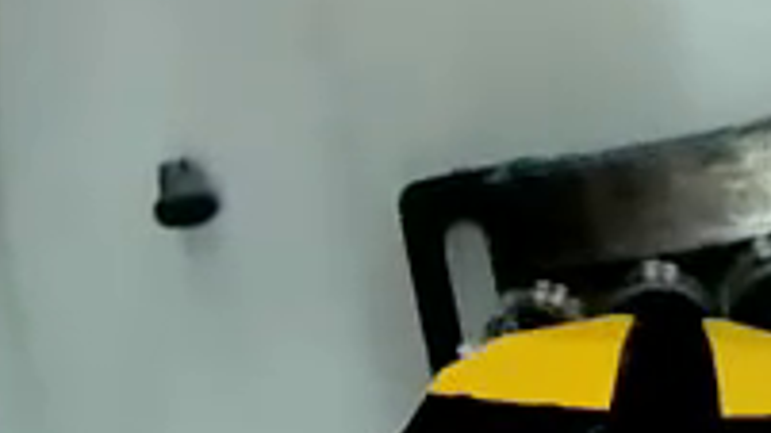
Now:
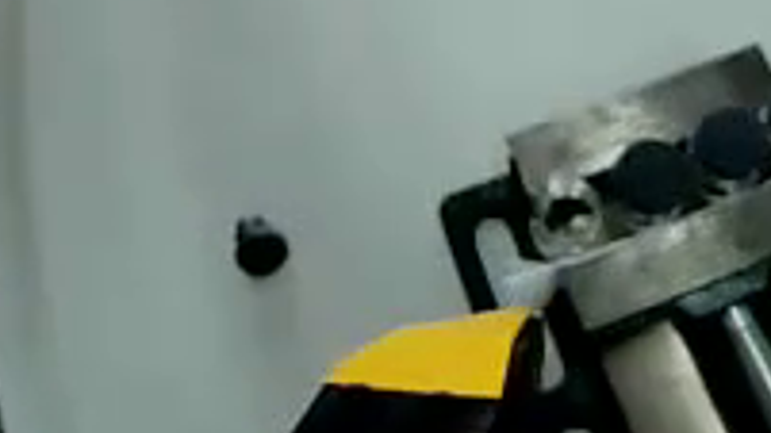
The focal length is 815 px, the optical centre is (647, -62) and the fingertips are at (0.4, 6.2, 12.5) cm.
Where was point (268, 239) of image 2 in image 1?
[196, 198]
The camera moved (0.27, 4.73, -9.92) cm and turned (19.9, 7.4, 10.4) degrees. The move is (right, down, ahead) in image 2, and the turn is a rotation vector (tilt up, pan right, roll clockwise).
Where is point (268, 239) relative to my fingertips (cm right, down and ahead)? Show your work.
In image 1: (196, 198)
Lens distortion: significant, but it mostly cancels in the depth
With the camera's turn undone = (196, 198) rotated by (-19.9, -7.4, -10.4) degrees = (20, 739)
Parallax in y = 739 − 239 = 500 px
Pixels from centre = 739 − (-62) = 801 px
Depth = (focal length × move down − pixels from centre × move ahead) / parallax = (815 × 4.73 − 801 × (-9.92)) / 500 = (3854.95 − (-7945.92)) / 500 = 11800.87 / 500 = 23.6 cm
Right of the camera ≈ -12.6 cm
Down from the camera ≈ 10.0 cm
From the fingertips = (right, down, depth) − fingertips = (-12.6, 10.0, 23.6) − (0.4, 6.2, 12.5) = (-13.0, 3.8, 11.1) cm
Between the fingers? no
